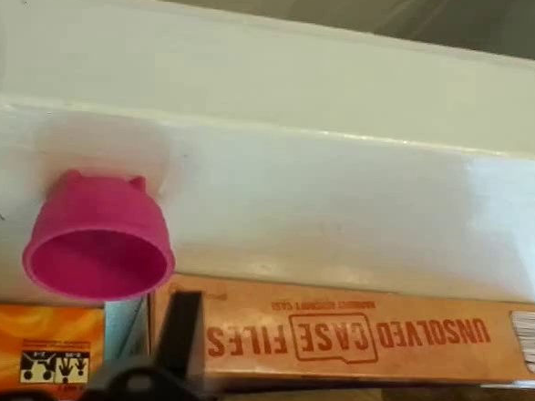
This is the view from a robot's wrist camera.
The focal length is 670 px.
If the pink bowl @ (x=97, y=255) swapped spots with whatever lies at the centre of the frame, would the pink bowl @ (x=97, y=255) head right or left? right
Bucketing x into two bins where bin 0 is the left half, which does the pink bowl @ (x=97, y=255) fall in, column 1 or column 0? column 0
